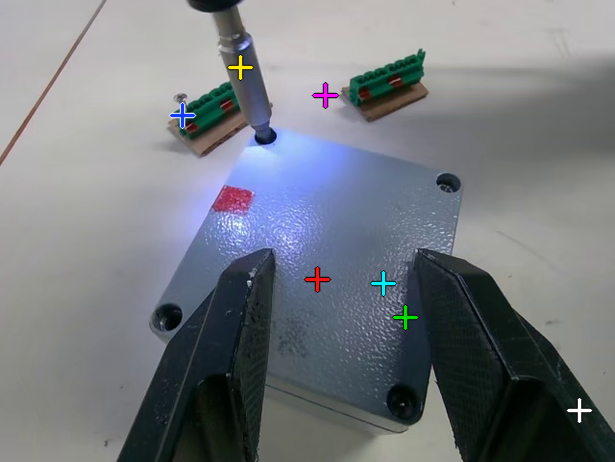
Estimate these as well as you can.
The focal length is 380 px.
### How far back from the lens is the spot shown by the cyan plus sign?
Seen from the camera, the spot shown by the cyan plus sign lies at a depth of 10.1 centimetres.

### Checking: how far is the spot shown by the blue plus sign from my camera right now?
Measured from the camera, the spot shown by the blue plus sign is 19.1 centimetres away.

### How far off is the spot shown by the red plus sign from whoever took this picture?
In this image, the depth of the spot shown by the red plus sign is roughly 10.1 centimetres.

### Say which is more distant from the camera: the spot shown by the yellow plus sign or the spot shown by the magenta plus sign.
For the spot shown by the yellow plus sign versus the spot shown by the magenta plus sign, the deeper object is the spot shown by the magenta plus sign.

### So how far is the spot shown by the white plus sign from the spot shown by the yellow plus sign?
The 3D distance between the spot shown by the white plus sign and the spot shown by the yellow plus sign comes to 10.3 centimetres.

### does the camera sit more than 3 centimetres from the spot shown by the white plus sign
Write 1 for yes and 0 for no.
1

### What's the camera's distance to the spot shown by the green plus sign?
The spot shown by the green plus sign sits 9.6 centimetres from the camera.

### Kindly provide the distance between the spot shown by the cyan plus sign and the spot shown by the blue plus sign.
From the spot shown by the cyan plus sign to the spot shown by the blue plus sign it is 14.2 centimetres.

